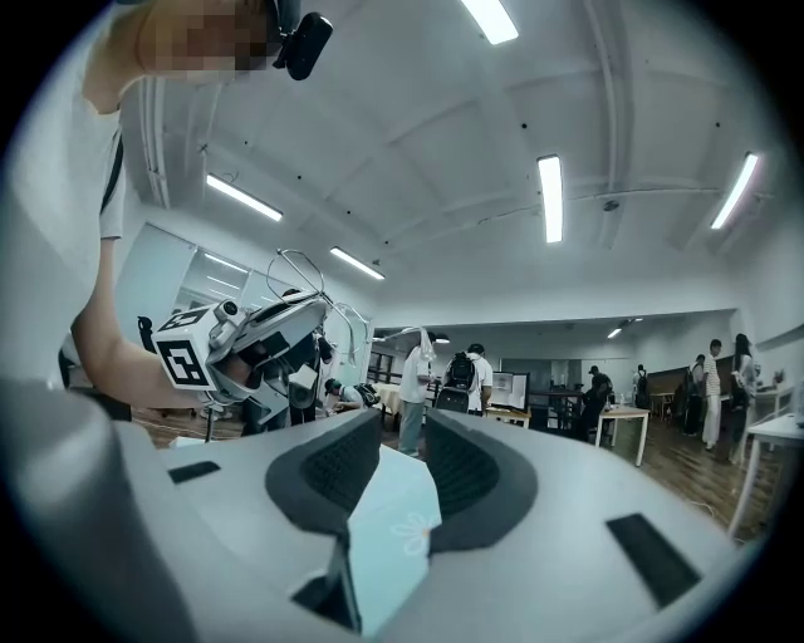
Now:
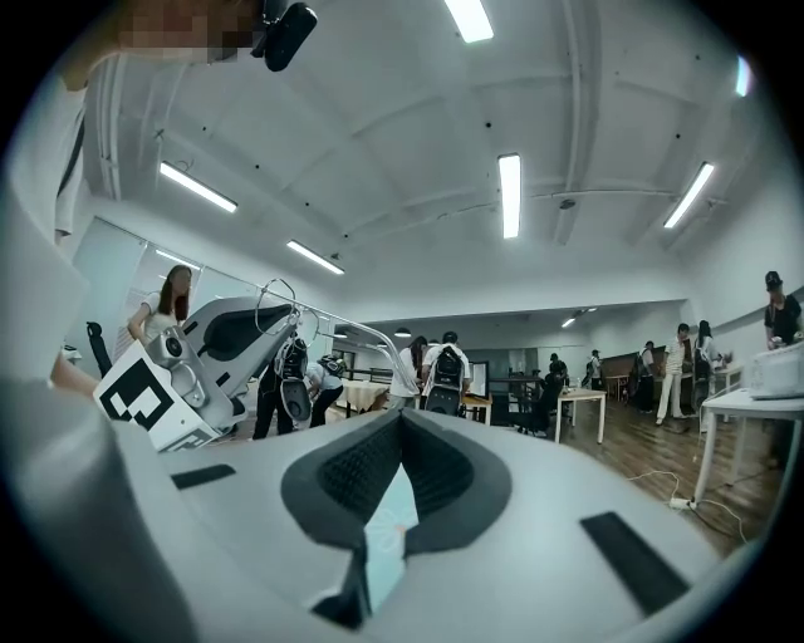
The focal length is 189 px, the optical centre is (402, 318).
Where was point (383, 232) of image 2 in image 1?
[423, 238]
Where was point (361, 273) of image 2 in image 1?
[402, 278]
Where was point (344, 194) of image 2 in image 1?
[384, 201]
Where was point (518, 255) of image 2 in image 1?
[561, 261]
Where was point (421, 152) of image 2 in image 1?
[458, 157]
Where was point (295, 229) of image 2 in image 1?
[338, 236]
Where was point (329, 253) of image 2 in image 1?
[371, 259]
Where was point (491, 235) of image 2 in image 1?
[533, 240]
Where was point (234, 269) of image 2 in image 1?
[280, 273]
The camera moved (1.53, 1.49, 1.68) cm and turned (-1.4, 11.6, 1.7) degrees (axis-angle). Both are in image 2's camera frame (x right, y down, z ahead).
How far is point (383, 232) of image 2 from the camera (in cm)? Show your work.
In image 1: (423, 238)
Lens distortion: small
With the camera's turn undone = (423, 238) rotated by (1.4, -11.6, -1.7) degrees = (382, 233)
Disparity in x = 382 - 383 = -1 px, too small to triangulate
Depth ≈ 344.7 cm
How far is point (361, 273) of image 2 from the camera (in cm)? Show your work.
In image 1: (402, 278)
Lens distortion: small
With the camera's turn undone = (402, 278) rotated by (1.4, -11.6, -1.7) degrees = (362, 273)
Disparity in x = 362 - 361 = 1 px, too small to triangulate
Depth ≈ 471.0 cm
